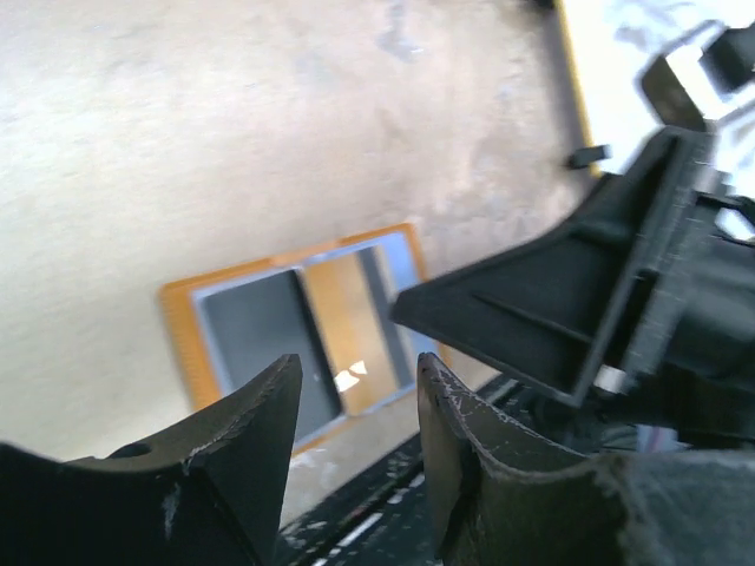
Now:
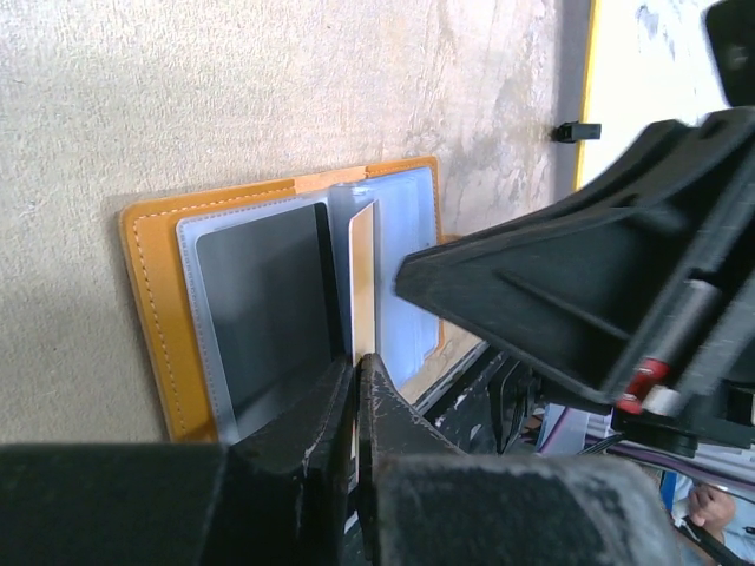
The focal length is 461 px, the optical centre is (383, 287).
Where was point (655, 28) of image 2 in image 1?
[643, 41]
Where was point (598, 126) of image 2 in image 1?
[604, 147]
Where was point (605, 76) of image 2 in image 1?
[601, 99]
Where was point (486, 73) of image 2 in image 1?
[451, 145]
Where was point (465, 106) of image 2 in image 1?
[430, 178]
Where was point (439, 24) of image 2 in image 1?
[383, 130]
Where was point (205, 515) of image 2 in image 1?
on the gripper
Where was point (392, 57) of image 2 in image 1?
[338, 170]
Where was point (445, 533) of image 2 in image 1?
on the gripper
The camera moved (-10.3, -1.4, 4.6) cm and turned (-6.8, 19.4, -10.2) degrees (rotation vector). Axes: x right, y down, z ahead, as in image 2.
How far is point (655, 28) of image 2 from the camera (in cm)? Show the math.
In image 1: (643, 41)
Lens distortion: small
Corrected for the turn = (643, 41) rotated by (6.8, -19.4, 10.2) degrees = (514, 40)
Disparity in x = 514 - 655 = -141 px
Pixels from centre = 514 - 383 = 131 px
Depth = (focal length * move right - pixels from centre * move ahead) / disparity = (461 * (-10.3) - 131 * 4.6) / (-141) = (-4748.3 - 602.6) / (-141) = -5350.9 / (-141) = 37.9 cm
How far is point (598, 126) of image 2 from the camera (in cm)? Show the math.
In image 1: (604, 147)
Lens distortion: small
Corrected for the turn = (604, 147) rotated by (6.8, -19.4, 10.2) degrees = (462, 129)
Disparity in x = 462 - 598 = -136 px
Pixels from centre = 462 - 383 = 79 px
Depth = (focal length * move right - pixels from centre * move ahead) / disparity = (461 * (-10.3) - 79 * 4.6) / (-136) = (-4748.3 - 363.4) / (-136) = -5111.7 / (-136) = 37.6 cm
